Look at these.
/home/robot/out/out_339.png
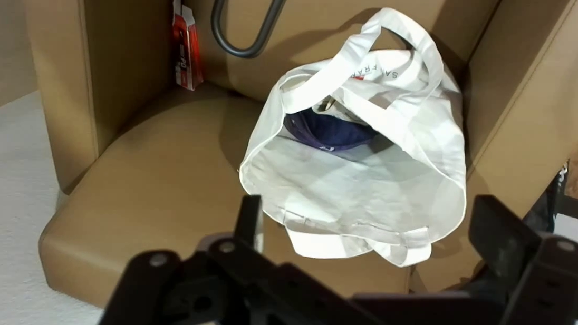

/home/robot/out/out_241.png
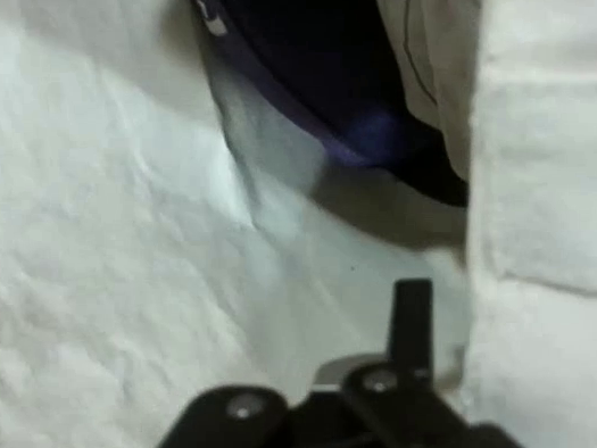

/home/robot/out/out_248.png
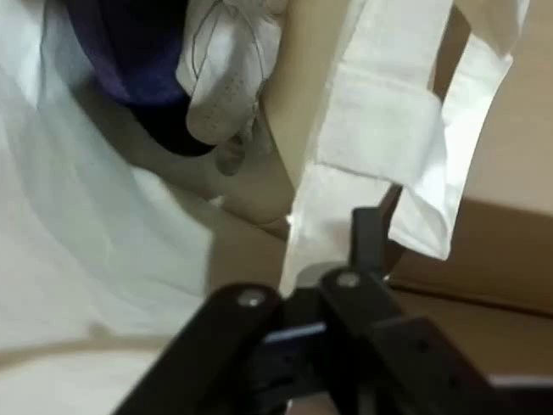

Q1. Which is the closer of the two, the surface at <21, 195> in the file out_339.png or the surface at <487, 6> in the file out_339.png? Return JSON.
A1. {"value": "surface at <487, 6> in the file out_339.png"}

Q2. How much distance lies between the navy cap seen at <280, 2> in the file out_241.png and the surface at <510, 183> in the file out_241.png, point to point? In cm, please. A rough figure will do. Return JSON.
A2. {"value_cm": 17}

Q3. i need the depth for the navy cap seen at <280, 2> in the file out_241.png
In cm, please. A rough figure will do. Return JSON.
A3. {"value_cm": 29}

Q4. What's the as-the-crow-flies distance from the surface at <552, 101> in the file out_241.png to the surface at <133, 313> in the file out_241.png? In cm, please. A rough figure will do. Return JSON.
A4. {"value_cm": 17}

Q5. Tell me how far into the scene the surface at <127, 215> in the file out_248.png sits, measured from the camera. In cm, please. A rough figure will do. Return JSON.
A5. {"value_cm": 41}

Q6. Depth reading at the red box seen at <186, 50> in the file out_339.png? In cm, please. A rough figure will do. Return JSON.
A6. {"value_cm": 78}

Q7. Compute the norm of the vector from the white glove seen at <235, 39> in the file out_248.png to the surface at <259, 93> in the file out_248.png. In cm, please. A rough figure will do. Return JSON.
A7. {"value_cm": 4}

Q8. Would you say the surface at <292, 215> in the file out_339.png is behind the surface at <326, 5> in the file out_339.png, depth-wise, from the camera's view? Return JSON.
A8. {"value": false}

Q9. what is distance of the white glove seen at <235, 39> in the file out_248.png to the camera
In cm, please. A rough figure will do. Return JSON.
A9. {"value_cm": 34}

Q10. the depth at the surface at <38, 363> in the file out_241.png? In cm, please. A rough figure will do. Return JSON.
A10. {"value_cm": 24}

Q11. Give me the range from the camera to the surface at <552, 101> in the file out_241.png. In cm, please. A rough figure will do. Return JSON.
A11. {"value_cm": 14}

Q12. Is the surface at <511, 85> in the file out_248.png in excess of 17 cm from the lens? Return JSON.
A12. {"value": true}

